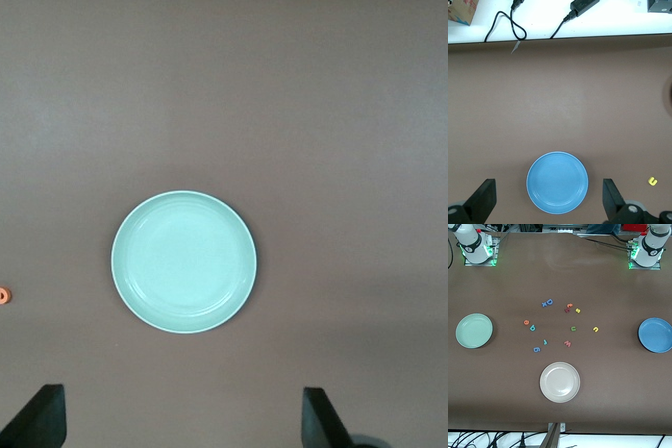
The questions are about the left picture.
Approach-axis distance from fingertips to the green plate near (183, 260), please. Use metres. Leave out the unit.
0.411
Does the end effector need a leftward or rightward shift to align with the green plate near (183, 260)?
left
